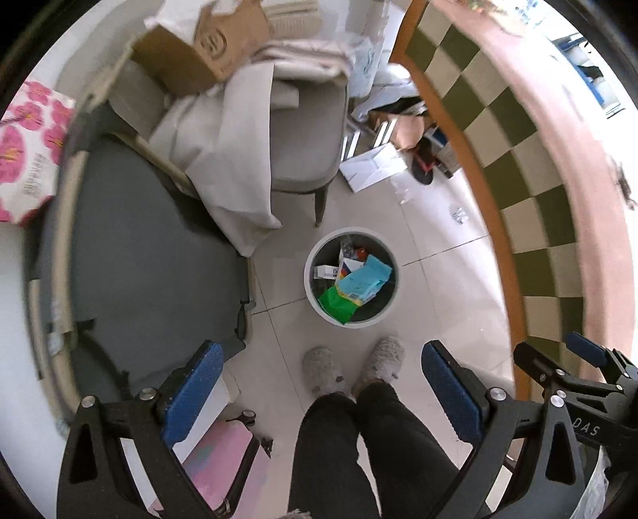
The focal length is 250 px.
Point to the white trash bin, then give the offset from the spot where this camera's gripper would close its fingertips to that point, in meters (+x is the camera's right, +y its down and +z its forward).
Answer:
[351, 321], offset (0.077, 0.095, 0.481)

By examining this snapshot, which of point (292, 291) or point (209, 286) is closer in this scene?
point (209, 286)

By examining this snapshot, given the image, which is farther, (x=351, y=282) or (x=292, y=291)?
(x=292, y=291)

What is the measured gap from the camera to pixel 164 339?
344mm

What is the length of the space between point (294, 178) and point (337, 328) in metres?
0.569

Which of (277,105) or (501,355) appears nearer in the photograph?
(277,105)

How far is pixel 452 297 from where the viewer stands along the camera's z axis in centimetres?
87.7

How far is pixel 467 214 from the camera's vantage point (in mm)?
907

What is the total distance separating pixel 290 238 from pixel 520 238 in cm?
72.1

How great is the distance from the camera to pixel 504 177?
0.281 m

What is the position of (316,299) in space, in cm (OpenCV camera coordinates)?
(-1.3, 7.2, 61.4)

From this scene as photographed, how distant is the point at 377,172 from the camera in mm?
878

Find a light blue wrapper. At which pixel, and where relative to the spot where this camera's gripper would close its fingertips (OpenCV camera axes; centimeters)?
(365, 278), offset (11.2, -1.7, 48.3)

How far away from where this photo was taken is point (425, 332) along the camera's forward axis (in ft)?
2.830

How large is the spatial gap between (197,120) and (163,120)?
9.1cm

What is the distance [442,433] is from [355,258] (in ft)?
2.983

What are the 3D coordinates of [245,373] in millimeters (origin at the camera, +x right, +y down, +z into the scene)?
(-283, 379, 824)

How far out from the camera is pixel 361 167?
87.2 cm

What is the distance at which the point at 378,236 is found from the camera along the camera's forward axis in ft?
2.006
